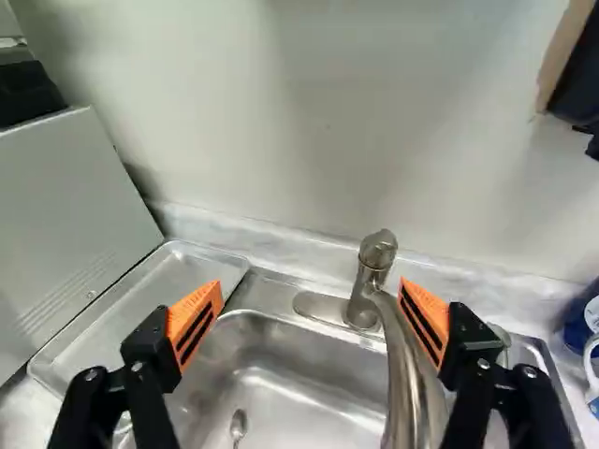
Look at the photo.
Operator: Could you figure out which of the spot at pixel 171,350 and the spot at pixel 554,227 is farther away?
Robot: spot at pixel 554,227
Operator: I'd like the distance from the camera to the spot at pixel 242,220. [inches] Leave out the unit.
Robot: 19.0
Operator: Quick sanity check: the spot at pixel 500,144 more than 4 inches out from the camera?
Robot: Yes
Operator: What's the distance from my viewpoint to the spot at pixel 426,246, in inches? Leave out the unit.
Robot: 15.4
